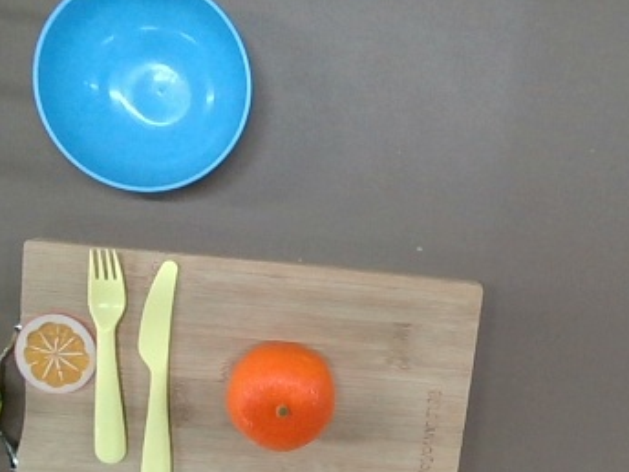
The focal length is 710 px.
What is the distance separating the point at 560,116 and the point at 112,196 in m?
0.333

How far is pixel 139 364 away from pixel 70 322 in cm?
5.7

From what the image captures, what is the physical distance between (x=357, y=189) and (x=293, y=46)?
0.111m

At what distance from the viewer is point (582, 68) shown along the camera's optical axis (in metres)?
0.519

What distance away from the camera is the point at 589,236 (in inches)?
20.92

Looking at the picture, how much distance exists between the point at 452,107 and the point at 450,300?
14.2 centimetres

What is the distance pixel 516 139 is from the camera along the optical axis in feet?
1.717

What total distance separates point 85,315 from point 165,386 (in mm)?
77

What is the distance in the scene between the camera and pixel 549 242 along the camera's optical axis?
1.743ft

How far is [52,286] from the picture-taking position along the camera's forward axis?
511mm

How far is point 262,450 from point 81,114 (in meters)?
0.271

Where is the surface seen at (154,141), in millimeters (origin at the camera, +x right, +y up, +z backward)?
(-109, 64, -500)

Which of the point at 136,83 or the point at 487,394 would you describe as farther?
the point at 487,394

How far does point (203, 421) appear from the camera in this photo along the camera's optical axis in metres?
0.524

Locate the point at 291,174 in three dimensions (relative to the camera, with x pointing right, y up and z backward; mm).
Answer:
(-16, 44, -523)

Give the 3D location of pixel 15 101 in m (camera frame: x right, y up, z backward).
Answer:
(-0.208, 0.093, -0.513)

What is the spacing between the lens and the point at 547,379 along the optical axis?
542mm

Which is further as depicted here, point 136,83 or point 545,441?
point 545,441

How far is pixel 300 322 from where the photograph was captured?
51.8 centimetres

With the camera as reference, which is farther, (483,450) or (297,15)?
(483,450)

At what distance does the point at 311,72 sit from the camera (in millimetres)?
516
